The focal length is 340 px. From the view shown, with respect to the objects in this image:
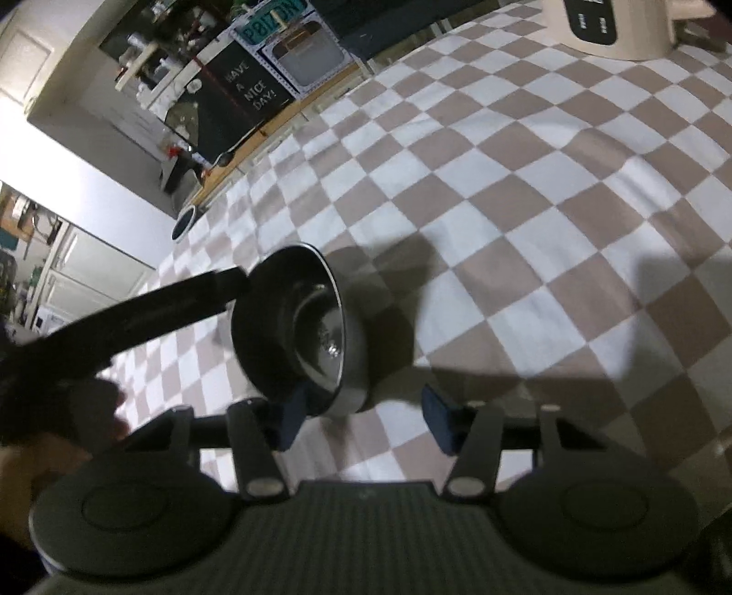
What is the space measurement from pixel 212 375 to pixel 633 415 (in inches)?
11.96

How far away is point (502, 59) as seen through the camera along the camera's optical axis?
0.240 metres

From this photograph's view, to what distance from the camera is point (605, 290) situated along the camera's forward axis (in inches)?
5.62

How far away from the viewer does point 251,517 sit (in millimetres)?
47

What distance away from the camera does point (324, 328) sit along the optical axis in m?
0.218

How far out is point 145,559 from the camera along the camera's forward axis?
0.033 meters

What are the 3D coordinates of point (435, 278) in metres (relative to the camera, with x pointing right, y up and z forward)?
(0.041, 0.019, 0.198)

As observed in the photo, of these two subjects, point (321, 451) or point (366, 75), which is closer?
point (321, 451)

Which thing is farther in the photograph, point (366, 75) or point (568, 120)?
point (366, 75)

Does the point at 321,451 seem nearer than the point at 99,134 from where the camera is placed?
Yes

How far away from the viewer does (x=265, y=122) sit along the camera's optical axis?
5.350 feet

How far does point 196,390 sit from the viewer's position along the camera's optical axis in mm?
282

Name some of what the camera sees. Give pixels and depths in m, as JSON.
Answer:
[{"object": "checked tablecloth", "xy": [526, 192], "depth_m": 0.186}, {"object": "steel bowl", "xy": [315, 329], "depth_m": 0.220}]

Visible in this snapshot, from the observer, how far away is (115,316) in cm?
12.9

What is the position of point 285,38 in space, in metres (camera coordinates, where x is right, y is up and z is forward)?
(-0.394, 1.322, 1.233)

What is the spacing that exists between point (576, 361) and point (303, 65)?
72.16 inches

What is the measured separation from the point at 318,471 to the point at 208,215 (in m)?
0.345

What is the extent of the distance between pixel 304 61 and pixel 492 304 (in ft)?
5.836
